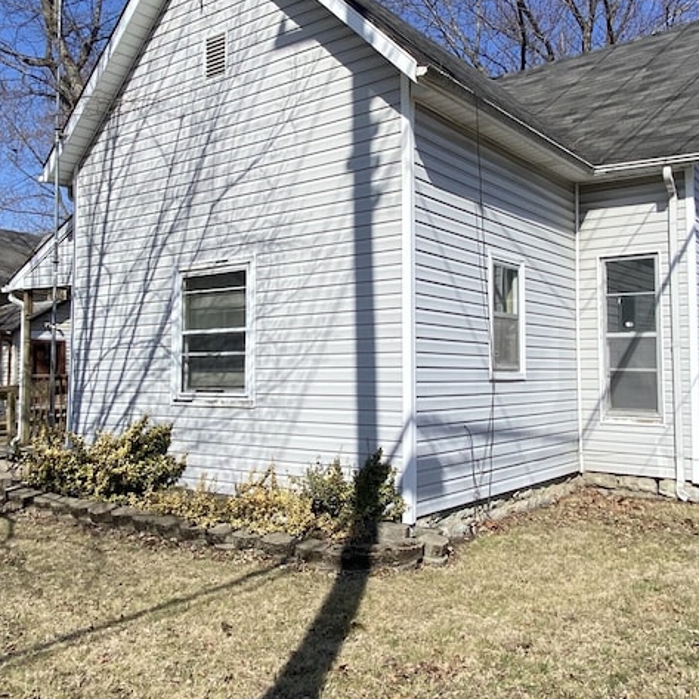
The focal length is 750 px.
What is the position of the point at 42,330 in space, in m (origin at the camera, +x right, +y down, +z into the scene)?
(-9.05, -0.58, 22.27)

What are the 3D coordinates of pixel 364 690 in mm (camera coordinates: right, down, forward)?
(78, 1785, 4038)

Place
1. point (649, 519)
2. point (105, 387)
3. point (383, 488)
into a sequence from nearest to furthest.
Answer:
point (383, 488) < point (649, 519) < point (105, 387)

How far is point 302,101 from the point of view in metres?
7.80

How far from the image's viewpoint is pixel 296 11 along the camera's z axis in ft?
25.9

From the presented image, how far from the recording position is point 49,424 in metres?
10.9

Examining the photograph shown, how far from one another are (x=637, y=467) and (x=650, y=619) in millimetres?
4540

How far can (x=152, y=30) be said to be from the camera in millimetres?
9474

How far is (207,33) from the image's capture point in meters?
8.85

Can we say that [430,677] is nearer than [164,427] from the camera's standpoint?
Yes

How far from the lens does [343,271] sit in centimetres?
732

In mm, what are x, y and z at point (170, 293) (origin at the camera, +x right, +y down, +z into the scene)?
(-2164, -684, 9119)

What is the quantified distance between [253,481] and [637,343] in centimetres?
503

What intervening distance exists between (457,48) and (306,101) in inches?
701

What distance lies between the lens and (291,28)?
7935 mm

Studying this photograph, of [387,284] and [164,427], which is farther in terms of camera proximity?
[164,427]

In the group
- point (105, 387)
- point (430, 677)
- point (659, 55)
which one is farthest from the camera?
point (659, 55)

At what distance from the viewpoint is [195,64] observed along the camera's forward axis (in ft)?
29.5

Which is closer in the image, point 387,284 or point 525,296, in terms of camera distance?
point 387,284

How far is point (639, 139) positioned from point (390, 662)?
7538 millimetres

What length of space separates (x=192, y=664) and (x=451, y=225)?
4.66 m

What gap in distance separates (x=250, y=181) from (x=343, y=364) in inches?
97.8

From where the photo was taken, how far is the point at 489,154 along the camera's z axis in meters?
8.06
